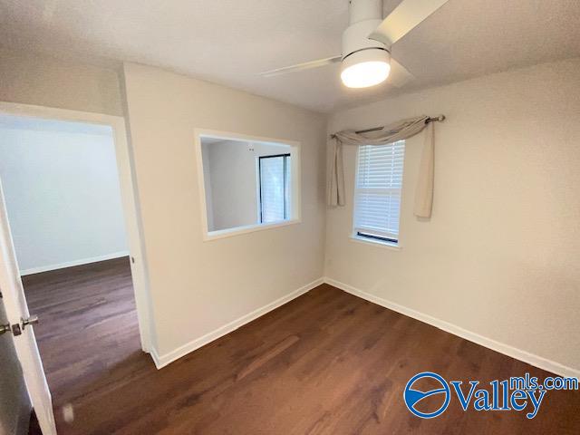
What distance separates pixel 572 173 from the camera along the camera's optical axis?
1631 millimetres

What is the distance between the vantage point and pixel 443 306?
7.73 ft

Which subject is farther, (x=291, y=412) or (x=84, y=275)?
(x=84, y=275)

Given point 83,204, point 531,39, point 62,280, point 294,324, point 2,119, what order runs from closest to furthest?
point 531,39 → point 294,324 → point 2,119 → point 62,280 → point 83,204

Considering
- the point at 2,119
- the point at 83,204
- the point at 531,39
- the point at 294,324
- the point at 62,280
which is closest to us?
the point at 531,39

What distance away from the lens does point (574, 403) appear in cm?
159

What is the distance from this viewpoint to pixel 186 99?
1.84 m

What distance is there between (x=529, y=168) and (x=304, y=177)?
2.04 m

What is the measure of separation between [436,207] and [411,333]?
4.26 feet

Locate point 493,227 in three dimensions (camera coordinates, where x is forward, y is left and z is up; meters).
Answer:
(1.98, -1.77, -0.09)

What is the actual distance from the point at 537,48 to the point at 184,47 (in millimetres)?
2236

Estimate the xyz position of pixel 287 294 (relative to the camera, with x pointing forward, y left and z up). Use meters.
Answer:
(2.97, 0.03, -1.01)

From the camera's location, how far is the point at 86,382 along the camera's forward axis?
1.78m

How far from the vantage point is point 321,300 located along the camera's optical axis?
298 cm

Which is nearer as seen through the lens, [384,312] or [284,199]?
[384,312]

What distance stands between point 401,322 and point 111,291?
3867mm

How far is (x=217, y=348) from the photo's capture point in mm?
2146

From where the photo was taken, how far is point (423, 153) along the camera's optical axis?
225 centimetres

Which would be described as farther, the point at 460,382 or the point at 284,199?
the point at 284,199

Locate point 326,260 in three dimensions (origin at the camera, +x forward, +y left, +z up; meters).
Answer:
(3.42, -0.55, -0.65)

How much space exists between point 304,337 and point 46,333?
2.65 metres

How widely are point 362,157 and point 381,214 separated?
0.74 meters

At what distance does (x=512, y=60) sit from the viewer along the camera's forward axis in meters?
1.61
